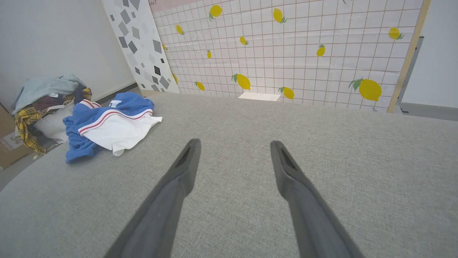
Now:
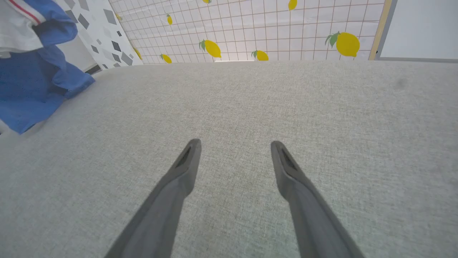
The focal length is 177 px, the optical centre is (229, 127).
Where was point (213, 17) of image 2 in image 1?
[248, 56]
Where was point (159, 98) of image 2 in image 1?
[216, 127]
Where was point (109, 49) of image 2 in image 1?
[150, 72]
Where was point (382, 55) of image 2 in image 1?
[403, 100]
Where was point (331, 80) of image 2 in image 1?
[359, 129]
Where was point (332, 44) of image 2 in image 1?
[355, 88]
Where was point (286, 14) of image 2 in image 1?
[314, 59]
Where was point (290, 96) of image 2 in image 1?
[326, 139]
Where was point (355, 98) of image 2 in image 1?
[379, 147]
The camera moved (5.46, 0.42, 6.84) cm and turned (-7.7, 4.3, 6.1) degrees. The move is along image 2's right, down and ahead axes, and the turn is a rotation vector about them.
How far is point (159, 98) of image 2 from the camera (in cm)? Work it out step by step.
Match in image 1: (216, 127)
Lens distortion: small
With the camera's turn undone = (216, 127) rotated by (7.7, -4.3, -6.1) degrees = (201, 105)
Disparity in x = 201 - 159 = 42 px
Pixels from centre = 201 - 229 = -28 px
Depth = (focal length * move right - pixels from centre * move ahead) / disparity = (177 * 5.46 - (-28) * 6.84) / 42 = (966.42 - (-191.52)) / 42 = 1157.94 / 42 = 27.6 cm
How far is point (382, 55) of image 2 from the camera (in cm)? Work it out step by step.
Match in image 1: (403, 100)
Lens distortion: too large to triangulate
Estimated depth: about 76.2 cm
